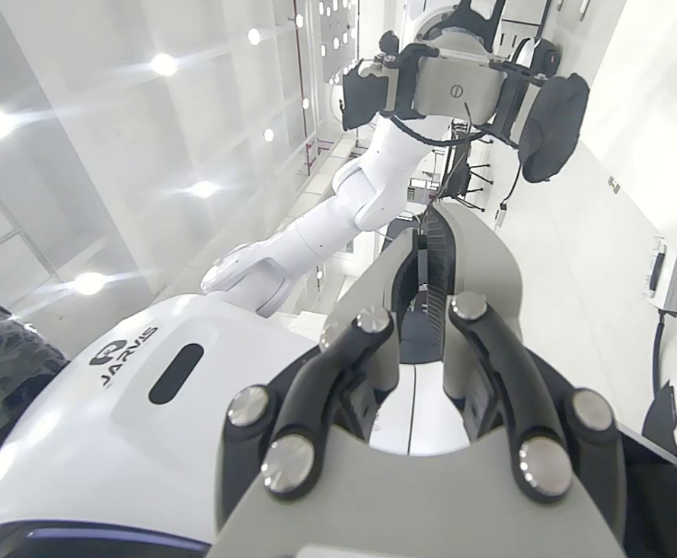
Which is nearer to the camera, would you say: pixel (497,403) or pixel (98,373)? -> pixel (497,403)
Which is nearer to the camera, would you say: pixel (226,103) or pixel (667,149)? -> pixel (667,149)
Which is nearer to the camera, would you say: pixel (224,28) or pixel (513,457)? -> pixel (513,457)
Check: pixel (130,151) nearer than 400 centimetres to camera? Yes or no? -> no
